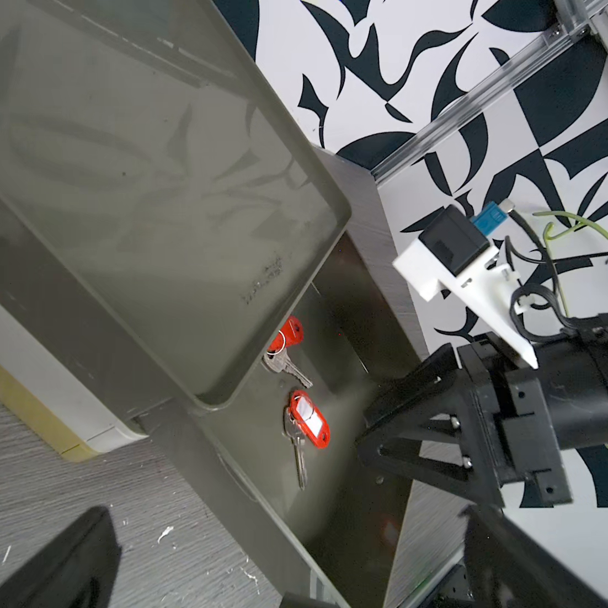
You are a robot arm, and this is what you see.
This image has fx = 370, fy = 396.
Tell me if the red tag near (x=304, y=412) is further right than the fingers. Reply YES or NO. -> YES
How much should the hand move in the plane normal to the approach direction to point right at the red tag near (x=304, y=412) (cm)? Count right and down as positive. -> (1.5, 9.1)
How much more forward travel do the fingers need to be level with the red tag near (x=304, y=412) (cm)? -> 15.0
